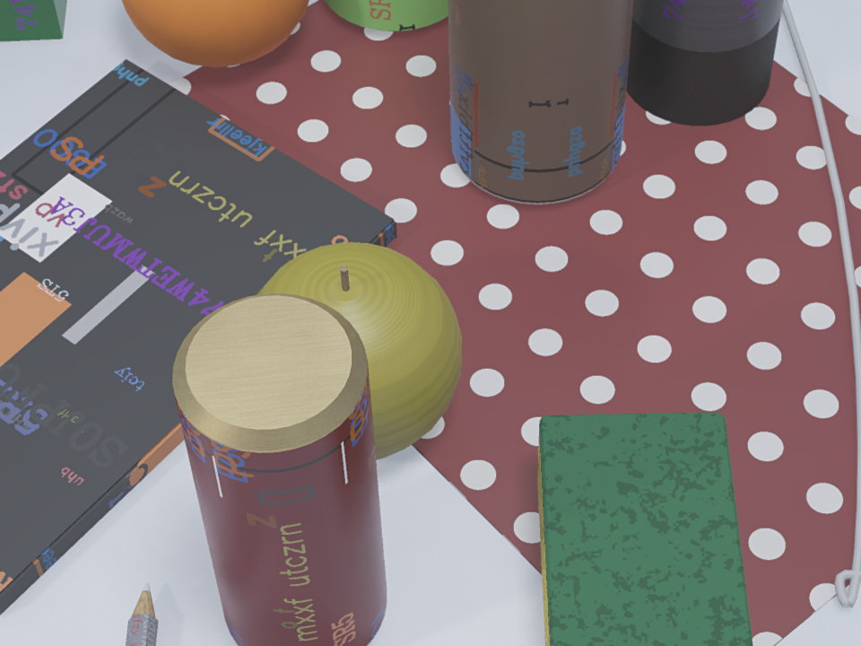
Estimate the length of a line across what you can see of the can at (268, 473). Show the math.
Real size ≈ 5.1 cm
Endpoints: (194, 480), (375, 464)
Size in the image = √((375 - 194)² + (480 - 464)²) = 182 px
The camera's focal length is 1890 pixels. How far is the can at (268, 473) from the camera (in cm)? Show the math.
Distance from the camera = focal length · real size / size in the image = 1890 · 5.1 / 182 = 53.0 cm
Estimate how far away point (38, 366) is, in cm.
66.5
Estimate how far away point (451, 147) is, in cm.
73.7
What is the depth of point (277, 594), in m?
0.557
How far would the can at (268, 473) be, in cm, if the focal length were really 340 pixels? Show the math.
Distance from the camera = focal length · real size / size in the image = 340 · 5.1 / 182 = 9.5 cm
